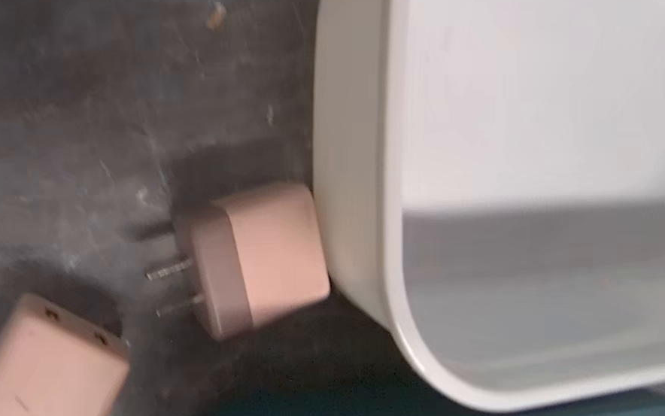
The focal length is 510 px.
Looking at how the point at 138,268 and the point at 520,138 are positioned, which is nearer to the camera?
the point at 138,268

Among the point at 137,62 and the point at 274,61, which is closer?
the point at 137,62

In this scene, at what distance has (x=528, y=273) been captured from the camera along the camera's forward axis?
262 mm

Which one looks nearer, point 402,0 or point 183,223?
point 402,0

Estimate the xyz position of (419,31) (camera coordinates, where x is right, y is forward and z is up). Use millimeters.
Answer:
(32, 219, 66)

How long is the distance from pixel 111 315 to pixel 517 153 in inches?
7.24

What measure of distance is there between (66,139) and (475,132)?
168 mm

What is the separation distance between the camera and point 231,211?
164 millimetres

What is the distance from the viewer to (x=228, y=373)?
0.194m

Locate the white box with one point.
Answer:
(353, 89)

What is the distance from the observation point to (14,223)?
0.147 m

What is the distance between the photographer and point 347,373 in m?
0.222

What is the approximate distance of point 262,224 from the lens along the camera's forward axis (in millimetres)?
166

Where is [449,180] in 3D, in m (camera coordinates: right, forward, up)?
(0.045, 0.234, 0.011)

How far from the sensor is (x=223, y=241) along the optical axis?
0.528 ft

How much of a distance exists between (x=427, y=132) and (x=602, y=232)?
0.109 meters

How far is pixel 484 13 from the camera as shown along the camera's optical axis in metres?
0.234

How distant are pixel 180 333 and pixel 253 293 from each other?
0.127 ft
